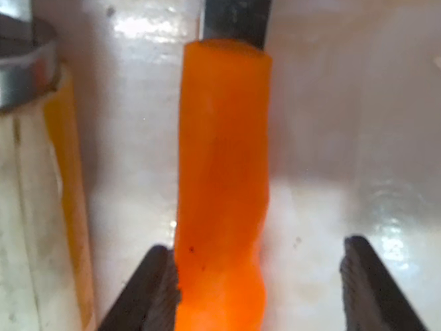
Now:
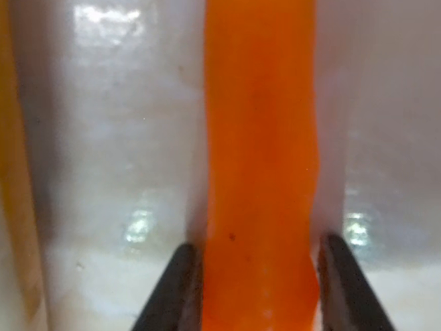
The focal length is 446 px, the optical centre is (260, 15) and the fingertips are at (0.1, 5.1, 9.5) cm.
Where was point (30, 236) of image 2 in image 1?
[86, 260]
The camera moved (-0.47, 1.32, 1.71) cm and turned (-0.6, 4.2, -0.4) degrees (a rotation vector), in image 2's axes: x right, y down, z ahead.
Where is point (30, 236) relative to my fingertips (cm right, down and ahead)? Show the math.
Match in image 1: (86, 260)
Lens distortion: small, but non-square pixels can throw off triangulation
Estimated depth ~ 8.4 cm
Right of the camera ~ -4.3 cm
Down from the camera ~ 3.9 cm
Offset = (right, down, depth) - fingertips = (-4.3, 3.9, 8.4) - (0.1, 5.1, 9.5) = (-4.4, -1.2, -1.1) cm
Would closing now pinch that exact spot? maybe
